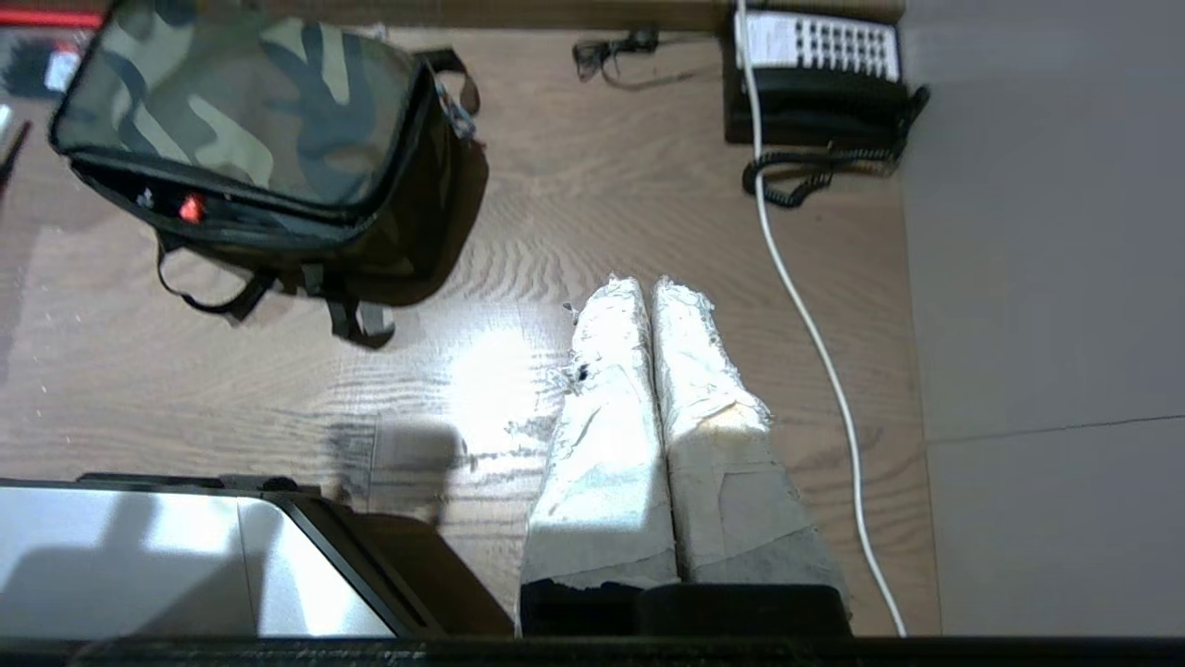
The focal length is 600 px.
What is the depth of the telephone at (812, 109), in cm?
67.0
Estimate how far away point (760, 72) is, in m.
0.674
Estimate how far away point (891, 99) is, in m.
0.672
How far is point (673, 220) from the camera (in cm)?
71.4
